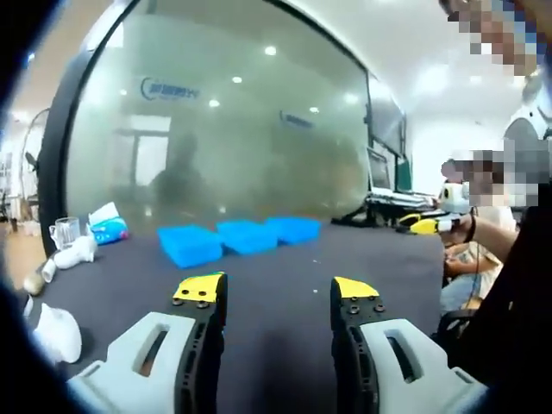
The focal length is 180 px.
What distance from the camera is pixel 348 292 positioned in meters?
0.079

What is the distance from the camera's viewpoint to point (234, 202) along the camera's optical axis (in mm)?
716

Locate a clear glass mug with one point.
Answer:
(65, 231)

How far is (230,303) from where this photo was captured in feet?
0.752

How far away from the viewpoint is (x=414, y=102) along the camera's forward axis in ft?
6.045

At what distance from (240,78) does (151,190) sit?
0.591 meters

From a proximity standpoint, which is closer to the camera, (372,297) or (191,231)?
(372,297)

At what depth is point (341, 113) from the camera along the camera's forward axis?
3.755 feet

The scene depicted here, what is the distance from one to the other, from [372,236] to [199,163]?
2.250 ft

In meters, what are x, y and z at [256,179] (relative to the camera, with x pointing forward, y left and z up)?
(0.775, 0.108, 0.085)

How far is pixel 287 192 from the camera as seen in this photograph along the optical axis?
35.04 inches

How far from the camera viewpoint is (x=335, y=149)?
1120 mm

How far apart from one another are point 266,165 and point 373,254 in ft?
1.869

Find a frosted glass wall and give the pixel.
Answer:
(224, 121)

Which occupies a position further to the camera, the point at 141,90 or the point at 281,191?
the point at 281,191

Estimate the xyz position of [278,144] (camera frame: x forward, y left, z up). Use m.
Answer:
(0.832, 0.017, 0.258)

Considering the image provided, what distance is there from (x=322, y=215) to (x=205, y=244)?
823 mm

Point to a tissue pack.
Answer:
(109, 226)

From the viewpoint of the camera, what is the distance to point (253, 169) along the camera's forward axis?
0.759 metres
